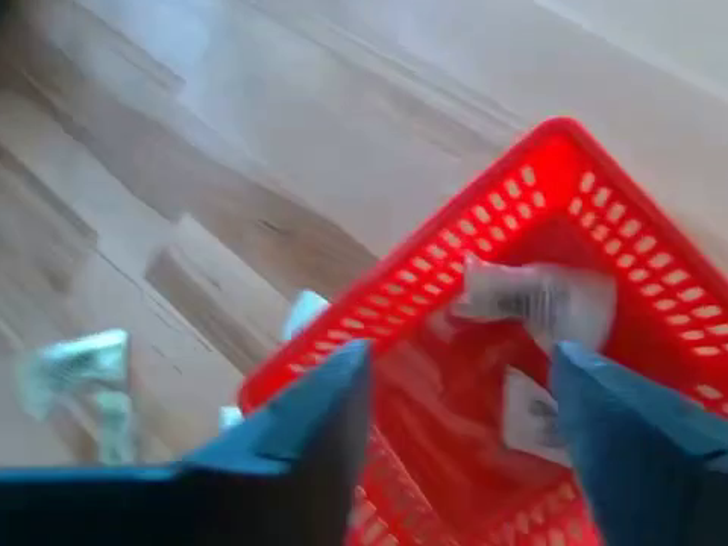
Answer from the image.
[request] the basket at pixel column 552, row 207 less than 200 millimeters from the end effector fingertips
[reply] yes
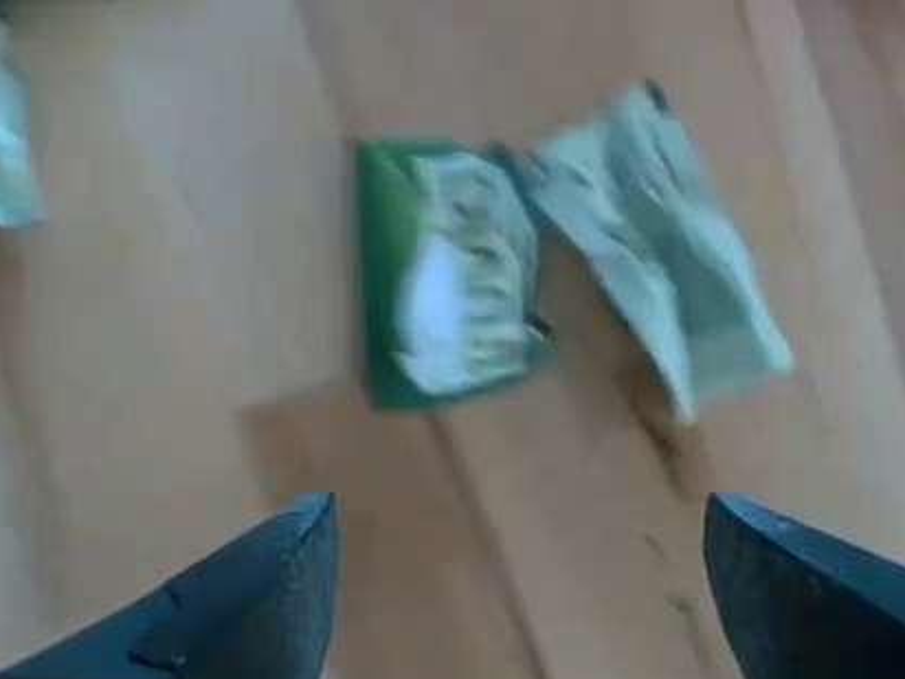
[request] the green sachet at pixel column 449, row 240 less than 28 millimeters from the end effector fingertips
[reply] no
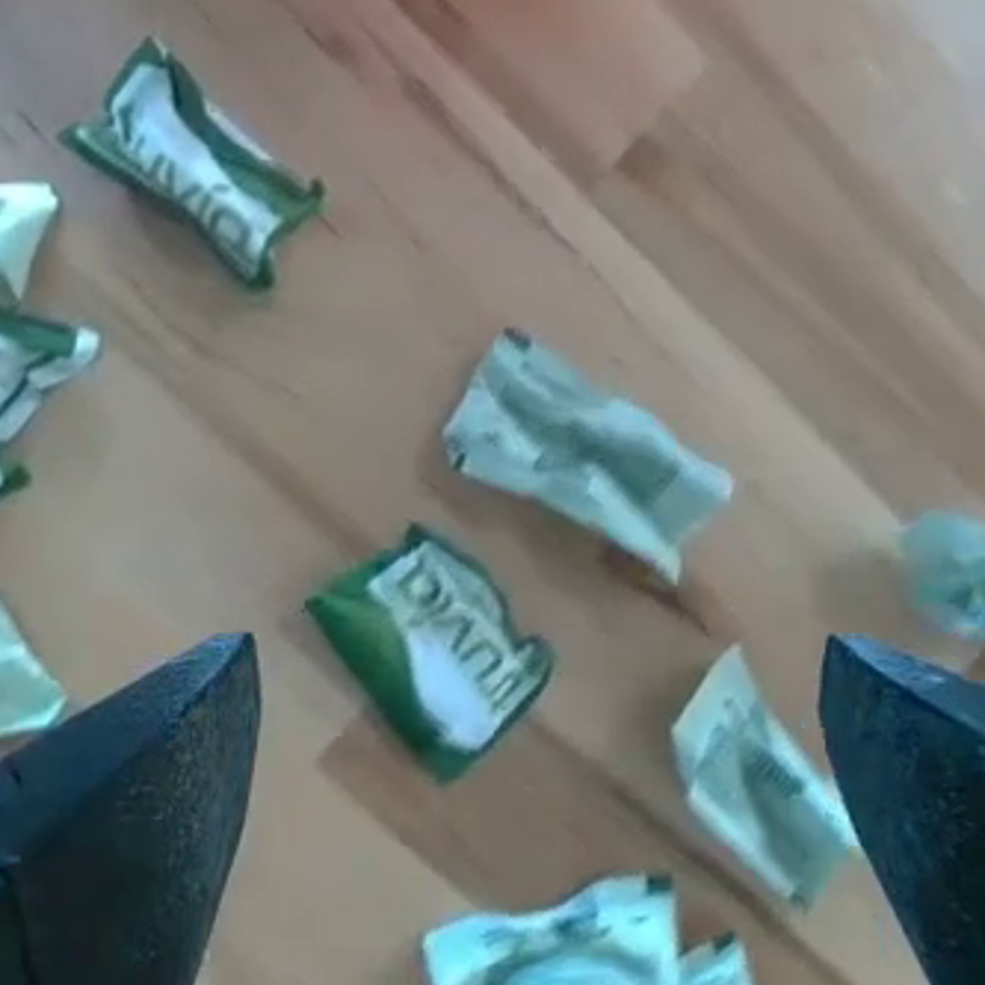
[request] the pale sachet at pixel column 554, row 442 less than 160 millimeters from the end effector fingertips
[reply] yes
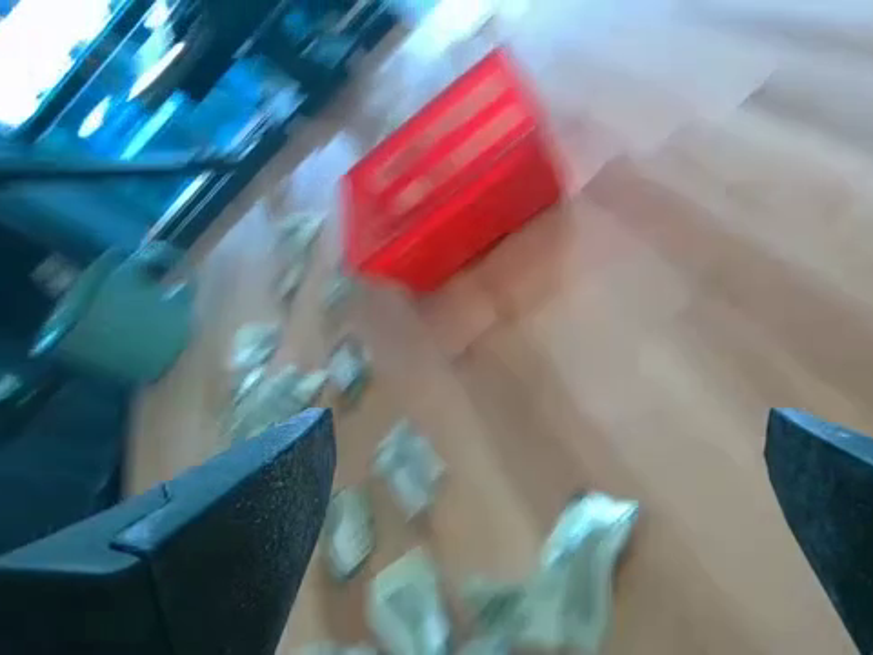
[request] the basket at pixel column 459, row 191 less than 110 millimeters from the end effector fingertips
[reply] no
